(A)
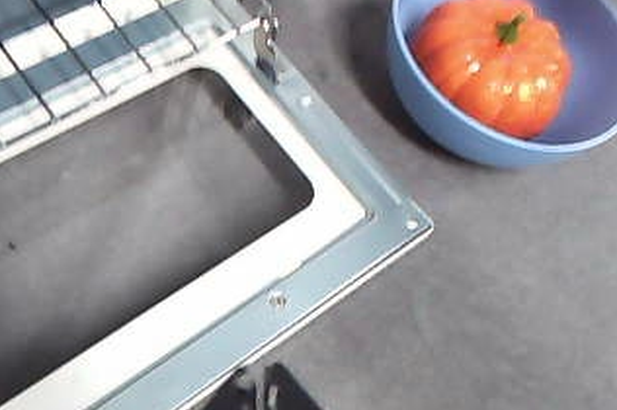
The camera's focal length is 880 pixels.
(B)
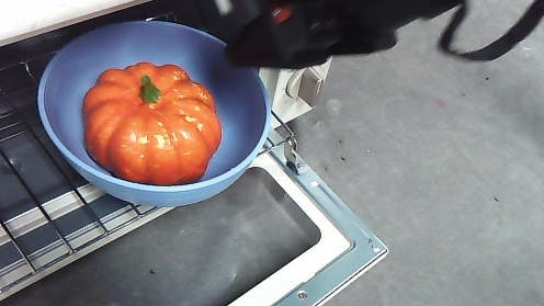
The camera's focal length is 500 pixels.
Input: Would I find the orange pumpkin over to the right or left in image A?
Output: right
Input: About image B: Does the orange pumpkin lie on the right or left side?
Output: left
